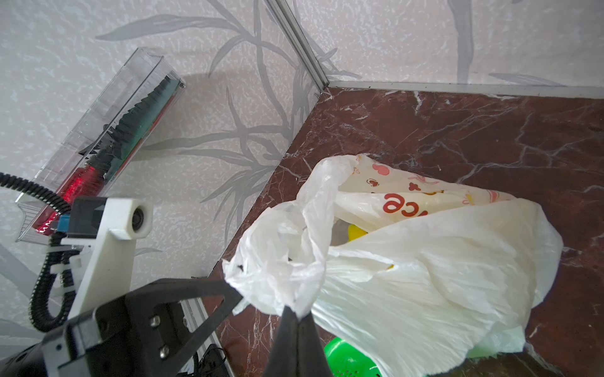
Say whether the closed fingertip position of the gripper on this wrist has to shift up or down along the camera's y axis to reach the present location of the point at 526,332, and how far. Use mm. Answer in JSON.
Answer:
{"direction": "down", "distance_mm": 111}

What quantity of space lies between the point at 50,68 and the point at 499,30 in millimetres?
751

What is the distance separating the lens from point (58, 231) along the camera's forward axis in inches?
6.75

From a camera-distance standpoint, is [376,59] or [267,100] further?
[267,100]

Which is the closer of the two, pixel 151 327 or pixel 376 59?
pixel 151 327

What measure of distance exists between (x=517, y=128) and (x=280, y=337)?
1.574ft

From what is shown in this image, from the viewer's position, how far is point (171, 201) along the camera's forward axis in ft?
1.833

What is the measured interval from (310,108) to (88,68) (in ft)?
1.839

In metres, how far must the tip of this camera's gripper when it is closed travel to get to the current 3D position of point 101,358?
0.134

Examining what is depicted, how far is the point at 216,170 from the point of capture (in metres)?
0.606

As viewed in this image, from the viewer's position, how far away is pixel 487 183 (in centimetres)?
33.9

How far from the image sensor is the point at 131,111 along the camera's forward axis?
37.8 centimetres

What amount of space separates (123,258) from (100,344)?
63mm

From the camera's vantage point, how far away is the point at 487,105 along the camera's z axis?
38.5 cm

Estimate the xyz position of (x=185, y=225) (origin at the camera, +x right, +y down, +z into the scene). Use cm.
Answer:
(-31.0, 9.4, 60.2)

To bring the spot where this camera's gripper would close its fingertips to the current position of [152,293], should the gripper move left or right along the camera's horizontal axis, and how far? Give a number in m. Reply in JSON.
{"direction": "left", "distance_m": 0.106}

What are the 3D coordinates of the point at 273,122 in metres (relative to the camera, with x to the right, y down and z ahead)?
(-0.068, -0.197, 0.669)

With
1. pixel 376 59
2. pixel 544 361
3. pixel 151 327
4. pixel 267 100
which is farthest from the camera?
pixel 267 100

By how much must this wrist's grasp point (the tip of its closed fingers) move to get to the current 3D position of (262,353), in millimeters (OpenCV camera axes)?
(-67, 264, 340)

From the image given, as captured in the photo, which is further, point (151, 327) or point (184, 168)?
point (184, 168)

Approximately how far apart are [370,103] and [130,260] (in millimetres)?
559

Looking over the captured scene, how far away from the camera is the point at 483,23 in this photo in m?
0.347

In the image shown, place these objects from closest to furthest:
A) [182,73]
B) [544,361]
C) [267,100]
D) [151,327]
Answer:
1. [151,327]
2. [544,361]
3. [182,73]
4. [267,100]

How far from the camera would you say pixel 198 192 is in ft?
1.946

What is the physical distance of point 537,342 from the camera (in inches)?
9.81

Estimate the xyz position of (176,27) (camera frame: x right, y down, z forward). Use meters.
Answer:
(-0.252, -0.320, 0.448)

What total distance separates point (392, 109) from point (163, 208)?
0.615m
